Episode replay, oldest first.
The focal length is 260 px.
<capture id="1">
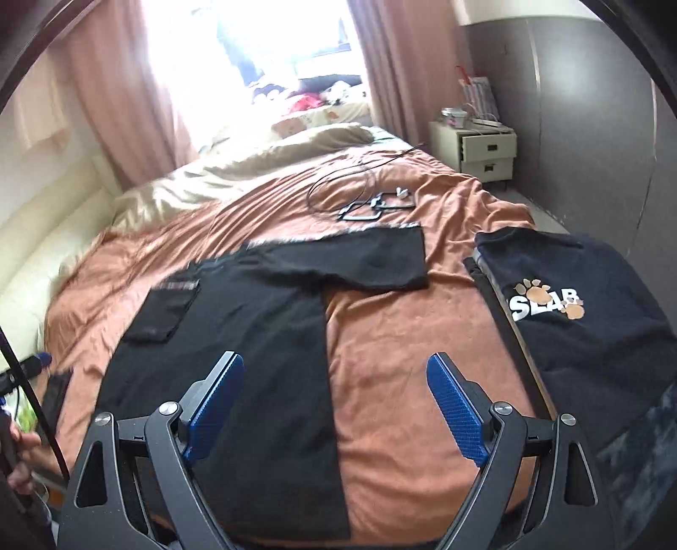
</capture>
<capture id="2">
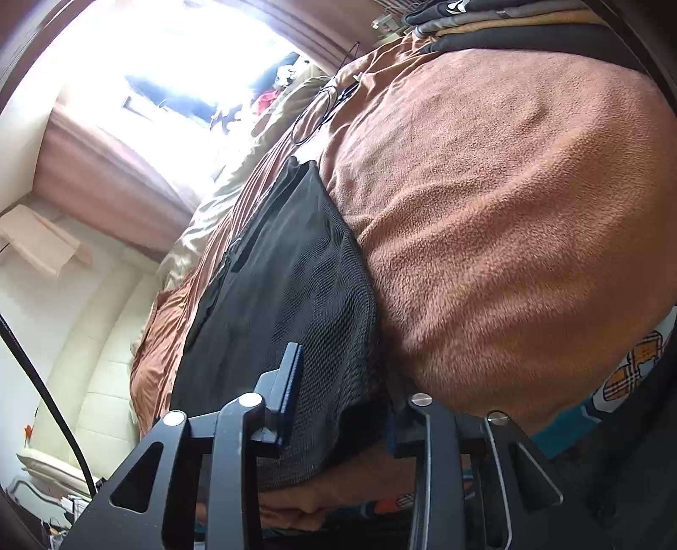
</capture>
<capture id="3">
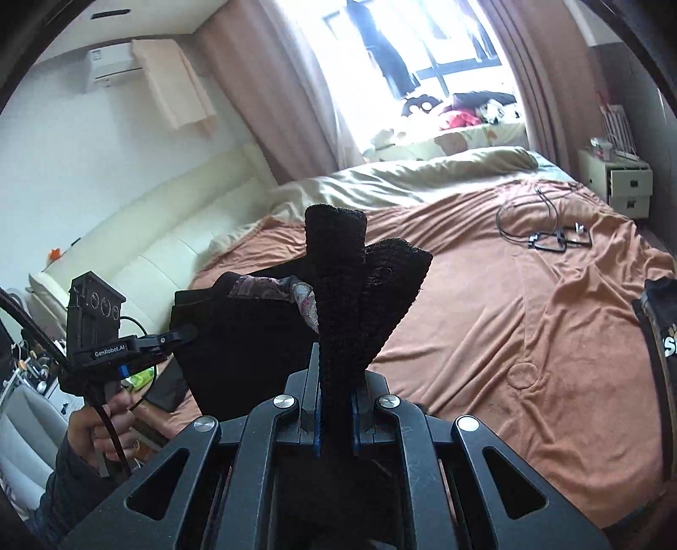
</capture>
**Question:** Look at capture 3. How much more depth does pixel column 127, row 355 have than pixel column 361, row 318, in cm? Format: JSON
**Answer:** {"value_cm": 12.0}

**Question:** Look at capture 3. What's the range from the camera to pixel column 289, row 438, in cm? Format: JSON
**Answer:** {"value_cm": 6.5}

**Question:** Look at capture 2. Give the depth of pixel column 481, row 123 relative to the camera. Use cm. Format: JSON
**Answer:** {"value_cm": 11.3}

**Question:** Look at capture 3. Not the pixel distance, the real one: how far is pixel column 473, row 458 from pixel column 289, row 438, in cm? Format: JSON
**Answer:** {"value_cm": 5.0}

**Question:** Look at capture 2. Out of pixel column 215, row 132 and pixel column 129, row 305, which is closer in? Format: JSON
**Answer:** {"value": "pixel column 129, row 305"}

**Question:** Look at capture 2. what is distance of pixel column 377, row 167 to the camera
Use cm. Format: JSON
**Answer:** {"value_cm": 18.1}

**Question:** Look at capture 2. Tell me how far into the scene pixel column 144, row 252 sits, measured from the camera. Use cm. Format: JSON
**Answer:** {"value_cm": 170.3}

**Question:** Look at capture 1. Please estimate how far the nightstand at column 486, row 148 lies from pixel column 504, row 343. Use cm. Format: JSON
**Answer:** {"value_cm": 137.5}

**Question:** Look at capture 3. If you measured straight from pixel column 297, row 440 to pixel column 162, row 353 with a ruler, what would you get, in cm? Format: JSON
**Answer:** {"value_cm": 26.8}

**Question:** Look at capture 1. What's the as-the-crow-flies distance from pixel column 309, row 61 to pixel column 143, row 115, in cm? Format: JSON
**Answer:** {"value_cm": 124.9}

